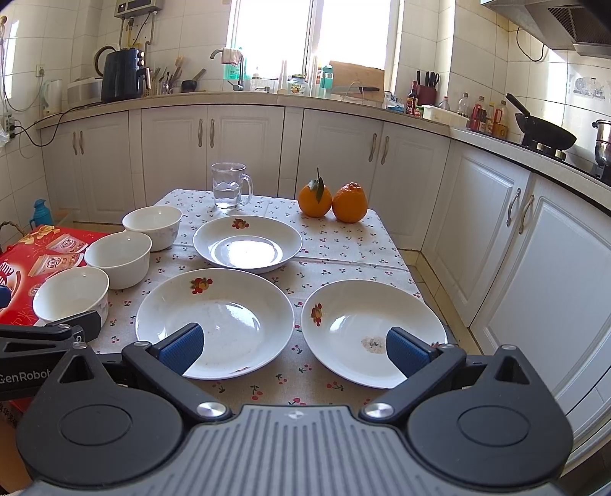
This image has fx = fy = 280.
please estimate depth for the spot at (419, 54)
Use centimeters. 134.7 centimeters
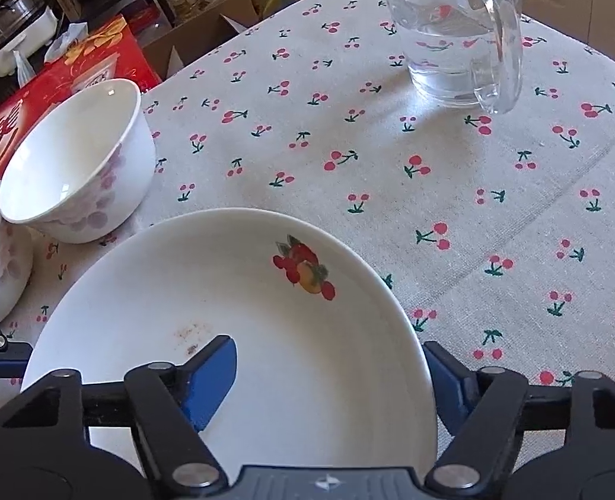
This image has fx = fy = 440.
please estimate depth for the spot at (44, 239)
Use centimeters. 27.6 centimeters
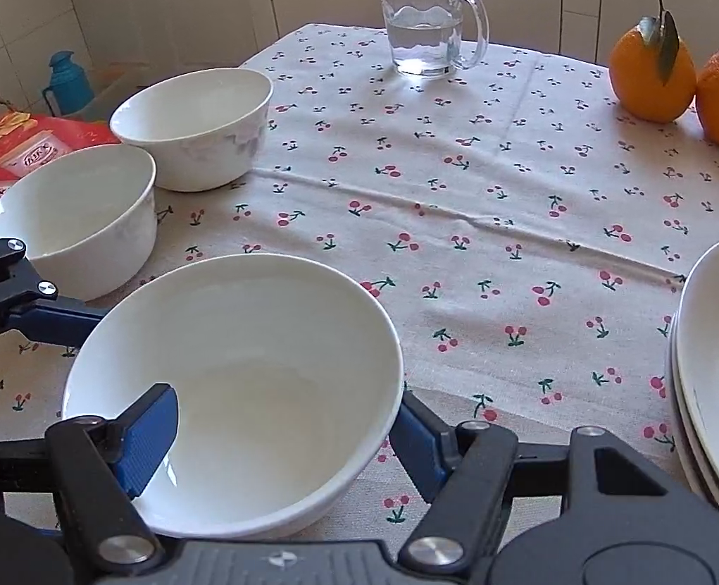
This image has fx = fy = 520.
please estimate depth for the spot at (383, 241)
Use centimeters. 28.8 centimeters
